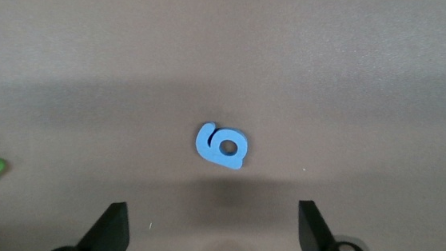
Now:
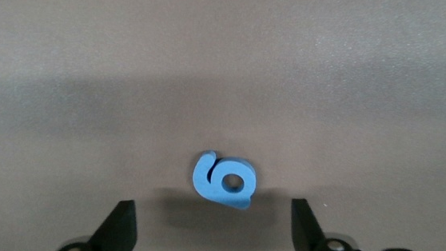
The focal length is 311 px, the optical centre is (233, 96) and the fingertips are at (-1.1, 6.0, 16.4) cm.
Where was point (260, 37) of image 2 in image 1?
[254, 29]
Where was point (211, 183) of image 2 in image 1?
[211, 147]
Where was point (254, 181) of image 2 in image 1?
[246, 147]
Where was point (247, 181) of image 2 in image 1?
[240, 147]
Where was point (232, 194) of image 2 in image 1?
[228, 157]
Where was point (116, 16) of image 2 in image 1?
[137, 9]
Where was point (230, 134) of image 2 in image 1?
[228, 108]
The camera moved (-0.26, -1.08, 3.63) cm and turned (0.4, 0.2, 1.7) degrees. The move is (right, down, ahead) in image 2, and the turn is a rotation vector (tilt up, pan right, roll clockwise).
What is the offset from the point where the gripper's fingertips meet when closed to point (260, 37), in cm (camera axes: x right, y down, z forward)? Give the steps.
In image 1: (254, 29)
Lens distortion: small
Without the rotation = (254, 29) rotated by (-0.4, -0.2, -1.7) degrees = (251, 31)
Shift in x = 251 - 260 = -9 px, too small to triangulate
Depth by eye ≈ 16.1 cm
Right of the camera = (x - centre x) * depth / focal length = (260 - 233) * 16.1 / 311 = 1.4 cm
Down from the camera = (y - centre y) * depth / focal length = (37 - 96) * 16.1 / 311 = -3.1 cm
From the fingertips = (right, down, depth) - fingertips = (1.4, -3.1, 16.1) - (-1.1, 6.0, 16.4) = (2.5, -9.1, -0.3) cm
Would closing now pinch that exact spot? no
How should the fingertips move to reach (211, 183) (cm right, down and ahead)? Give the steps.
In image 1: (211, 147)
Lens distortion: small
Without the rotation = (211, 147) rotated by (-0.4, -0.2, -1.7) degrees = (211, 150)
Shift in y = 150 - 183 = -33 px
Pixels from centre = 150 - 96 = 54 px
Depth = (focal length * move down - pixels from centre * move ahead) / shift = (311 * (-1.08) - 54 * 3.63) / (-33) = (-335.88 - 196.02) / (-33) = -531.9 / (-33) = 16.1 cm
Right of the camera = (x - centre x) * depth / focal length = (211 - 233) * 16.1 / 311 = -1.1 cm
Down from the camera = (y - centre y) * depth / focal length = (183 - 96) * 16.1 / 311 = 4.5 cm
From the fingertips = (right, down, depth) - fingertips = (-1.1, 4.5, 16.1) - (-1.1, 6.0, 16.4) = (0.0, -1.5, -0.3) cm
Would closing now pinch that exact spot? maybe
